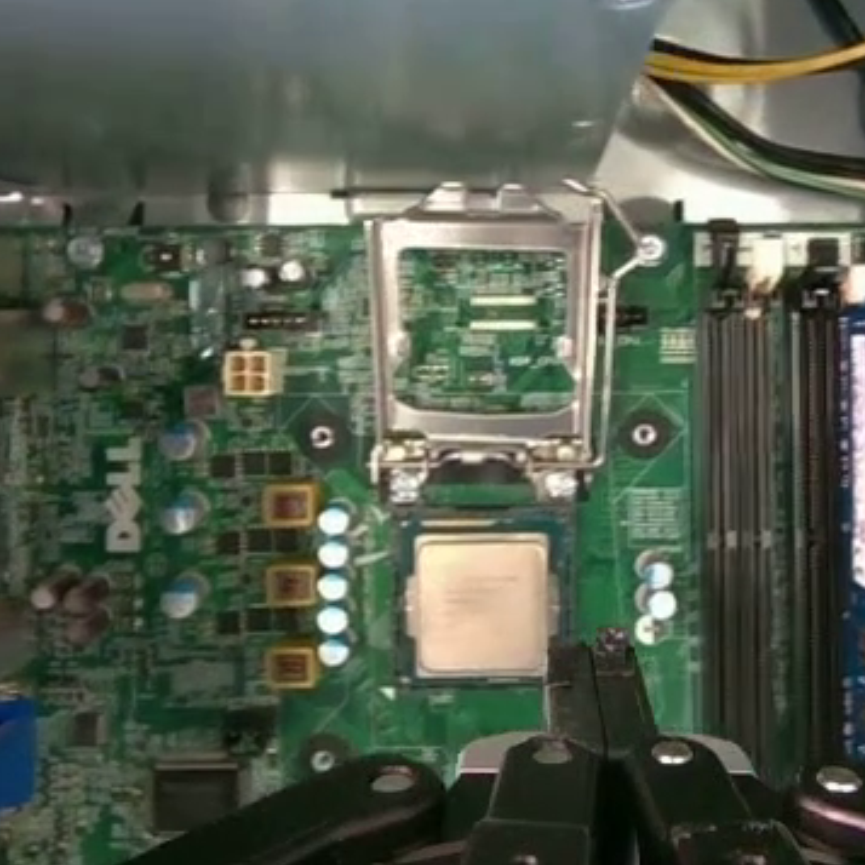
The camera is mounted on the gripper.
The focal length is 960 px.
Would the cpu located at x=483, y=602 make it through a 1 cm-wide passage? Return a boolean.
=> false
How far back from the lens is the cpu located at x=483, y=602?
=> about 21.9 cm
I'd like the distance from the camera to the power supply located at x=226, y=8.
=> about 10.3 cm
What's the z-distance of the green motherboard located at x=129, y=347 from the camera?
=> about 22.4 cm
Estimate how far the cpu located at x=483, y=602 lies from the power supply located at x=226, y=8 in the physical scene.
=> about 15.5 cm
